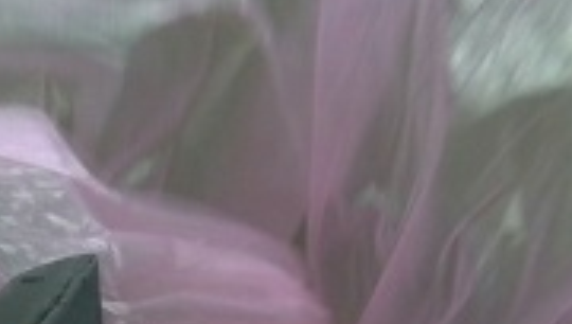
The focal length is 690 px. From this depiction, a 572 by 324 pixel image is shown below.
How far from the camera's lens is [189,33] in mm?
124

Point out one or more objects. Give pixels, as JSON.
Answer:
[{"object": "translucent pink bag", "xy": [440, 182]}]

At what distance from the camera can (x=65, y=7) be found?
0.121 meters

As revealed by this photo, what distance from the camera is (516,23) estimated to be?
0.353 ft

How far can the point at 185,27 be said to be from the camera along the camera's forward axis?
123 mm

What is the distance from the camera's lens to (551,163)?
4.16 inches

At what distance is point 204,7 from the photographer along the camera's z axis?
12.2cm
